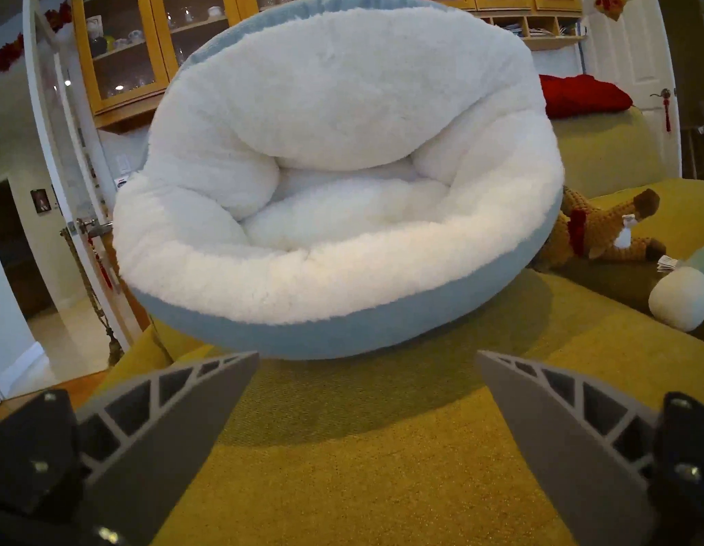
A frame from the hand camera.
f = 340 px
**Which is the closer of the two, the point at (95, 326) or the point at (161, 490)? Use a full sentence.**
Checking the point at (95, 326) against the point at (161, 490), the one with less depth is the point at (161, 490).

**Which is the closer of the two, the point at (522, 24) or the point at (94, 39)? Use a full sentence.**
Checking the point at (522, 24) against the point at (94, 39), the one with less depth is the point at (94, 39).

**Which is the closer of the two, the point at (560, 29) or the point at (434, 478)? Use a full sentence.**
Checking the point at (560, 29) against the point at (434, 478), the one with less depth is the point at (434, 478).

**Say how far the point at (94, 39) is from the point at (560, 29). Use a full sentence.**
The estimated distance from the point at (560, 29) to the point at (94, 39) is 9.1 feet.

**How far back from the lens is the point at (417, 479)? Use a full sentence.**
Looking through the camera, the point at (417, 479) is about 0.6 feet away.

